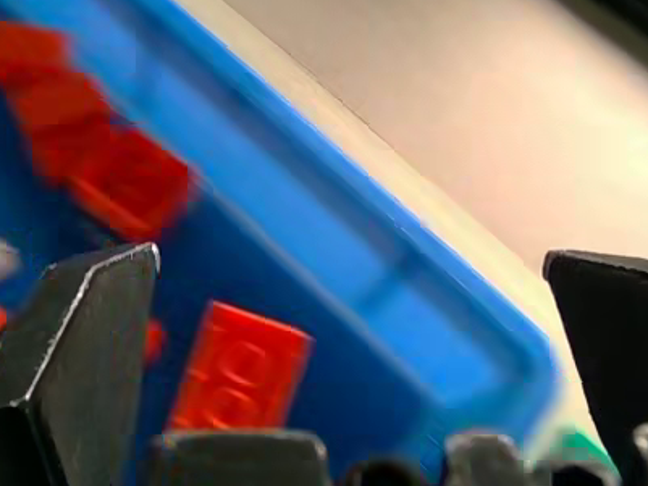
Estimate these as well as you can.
Camera distance of the point at (x=469, y=62)? I need it in centimetres. A rough figure will do. Answer in a sentence.
=> The camera is 28 centimeters from the point at (x=469, y=62).
Okay, the point at (x=555, y=83) versus the point at (x=432, y=181): which one's closer to the camera? Answer in a sentence.
=> The point at (x=432, y=181) is in front.
Which is nearer in depth, the point at (x=149, y=270) or the point at (x=404, y=410)? Answer in a sentence.
=> The point at (x=149, y=270) is closer.
Find the real distance, not the image one, between the point at (x=432, y=181) and the point at (x=404, y=410). I need it in centimetres. A rough figure will do. Tell me briefly.
=> Somewhere around 9 centimeters.
What's the distance to the point at (x=532, y=160) from the camera position? I need it in centimetres. A rough figure will do. Tell me briefly.
=> Close to 26 centimeters.
At what distance from the camera does the point at (x=294, y=41) appear? I need it in centimetres. A rough figure will do. Answer in a sentence.
=> The depth is 27 centimeters.
